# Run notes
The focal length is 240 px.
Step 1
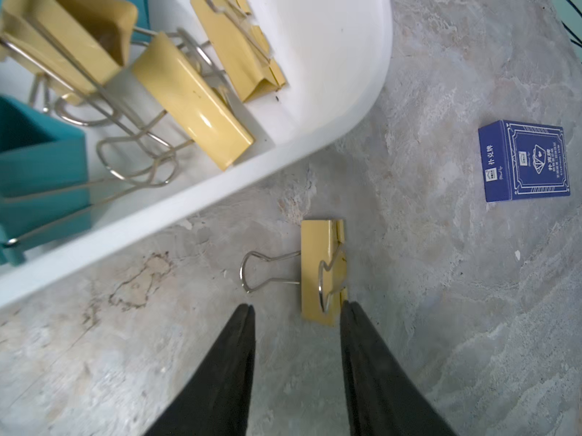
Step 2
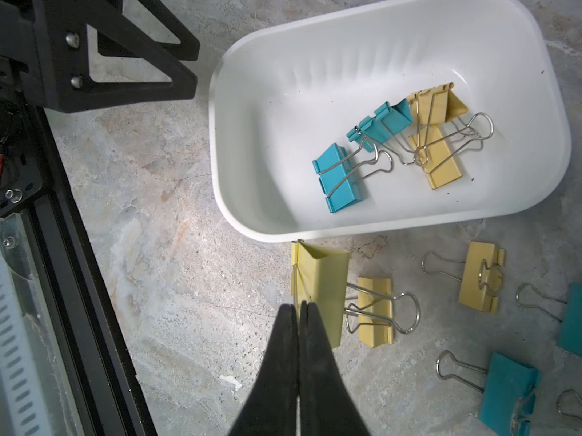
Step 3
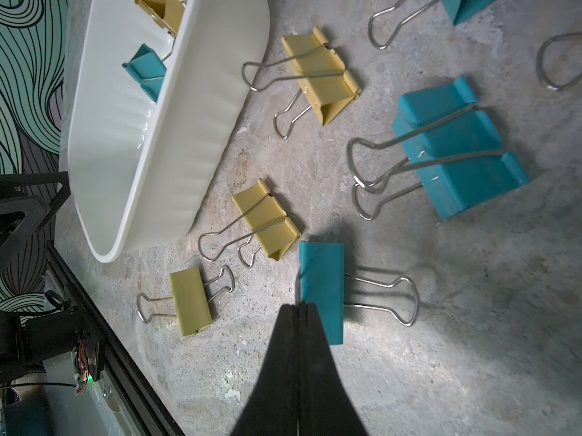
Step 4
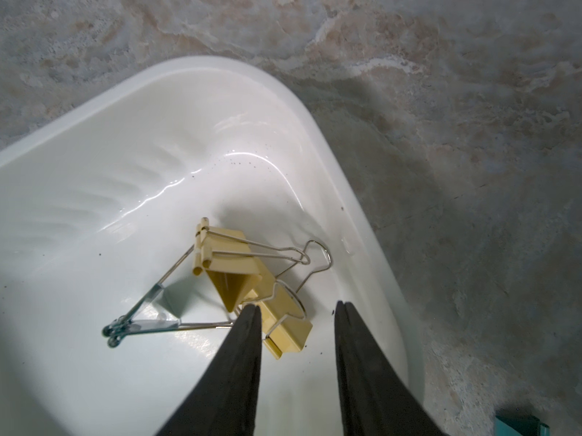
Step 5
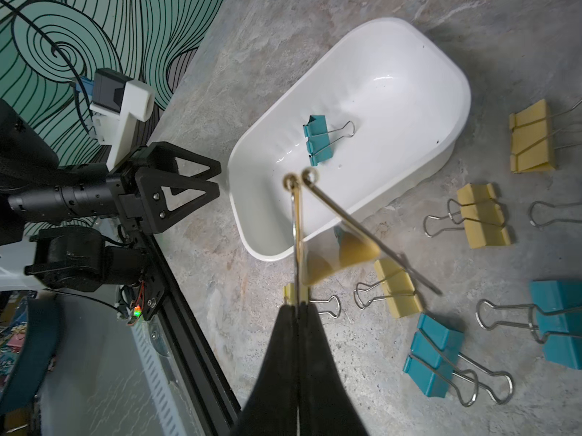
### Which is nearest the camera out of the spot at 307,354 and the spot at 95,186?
spot at 307,354

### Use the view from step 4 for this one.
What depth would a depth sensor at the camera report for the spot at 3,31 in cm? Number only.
17.1

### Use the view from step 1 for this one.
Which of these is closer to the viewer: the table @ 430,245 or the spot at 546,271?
table @ 430,245

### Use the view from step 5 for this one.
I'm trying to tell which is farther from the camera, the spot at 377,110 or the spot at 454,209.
spot at 377,110

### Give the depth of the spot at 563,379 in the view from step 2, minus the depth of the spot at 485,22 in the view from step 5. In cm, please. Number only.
-6.2

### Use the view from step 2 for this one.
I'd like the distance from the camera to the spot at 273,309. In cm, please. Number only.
22.9

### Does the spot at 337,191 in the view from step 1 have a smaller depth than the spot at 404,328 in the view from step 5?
yes

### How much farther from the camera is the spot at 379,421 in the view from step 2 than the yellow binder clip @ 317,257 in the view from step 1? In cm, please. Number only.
7.2

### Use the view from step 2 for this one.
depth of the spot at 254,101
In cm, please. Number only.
24.6

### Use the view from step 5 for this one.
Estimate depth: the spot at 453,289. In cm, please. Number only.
20.8

